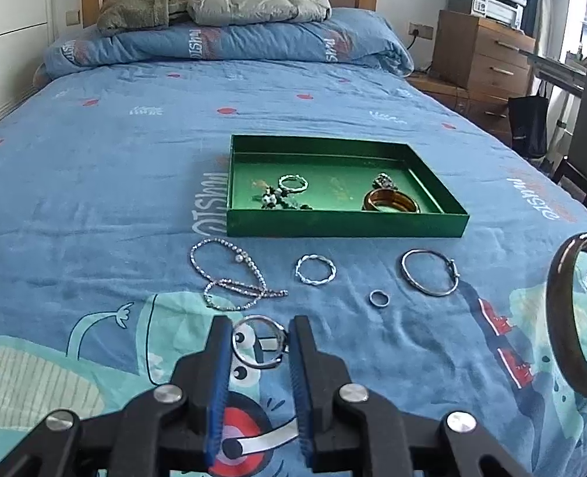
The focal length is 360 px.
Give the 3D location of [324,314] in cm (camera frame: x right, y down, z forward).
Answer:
(2.9, 6.9, 32.3)

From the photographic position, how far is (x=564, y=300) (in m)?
0.11

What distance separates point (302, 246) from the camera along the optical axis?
38.8 cm

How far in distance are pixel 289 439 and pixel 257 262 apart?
18.3cm

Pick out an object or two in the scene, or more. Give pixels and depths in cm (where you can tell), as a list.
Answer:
- wooden dresser (479, 57): 155.7 cm
- twisted silver ring (314, 270)
- silver bead chain (229, 279)
- green tray (342, 225): 39.7 cm
- silver hoop bangle (430, 280)
- small ring (378, 297)

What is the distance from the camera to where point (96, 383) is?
0.782 feet

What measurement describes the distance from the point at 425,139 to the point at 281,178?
0.41 metres

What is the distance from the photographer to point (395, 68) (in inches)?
56.44

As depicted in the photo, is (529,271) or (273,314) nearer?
(273,314)

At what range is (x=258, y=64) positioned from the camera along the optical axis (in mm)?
1212

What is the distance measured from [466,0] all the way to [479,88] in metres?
0.52

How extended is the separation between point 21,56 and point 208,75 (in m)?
1.04

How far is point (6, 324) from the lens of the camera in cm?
25.8

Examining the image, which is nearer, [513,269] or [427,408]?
[427,408]

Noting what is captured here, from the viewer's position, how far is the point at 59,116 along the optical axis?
69.1 centimetres

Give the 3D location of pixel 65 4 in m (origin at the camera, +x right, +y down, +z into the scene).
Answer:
(-1.199, -1.269, 1.327)

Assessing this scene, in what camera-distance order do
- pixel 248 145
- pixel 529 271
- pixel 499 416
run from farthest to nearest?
pixel 248 145 > pixel 529 271 > pixel 499 416

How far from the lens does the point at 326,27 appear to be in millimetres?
1305
